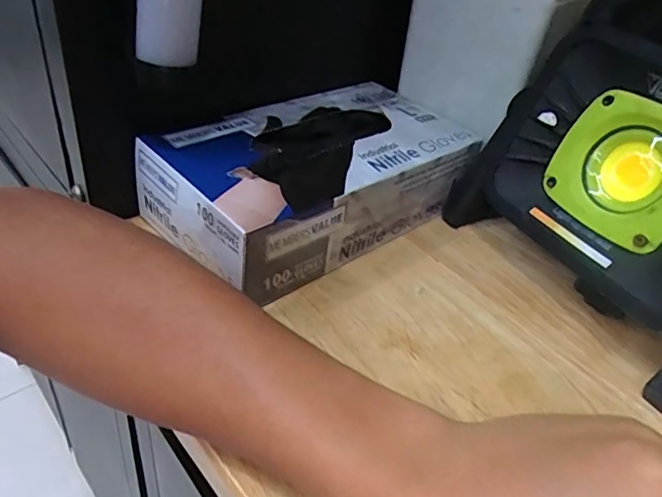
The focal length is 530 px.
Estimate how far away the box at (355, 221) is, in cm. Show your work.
Edge pixels: (147, 223), (481, 142)
Real size ≈ 25.0 cm
Size in the image = √((481 - 147)² + (223 - 142)²) = 344 px
Distance from the camera = focal length × real size / size in the image = 530 × 25.0 / 344 = 38.5 cm
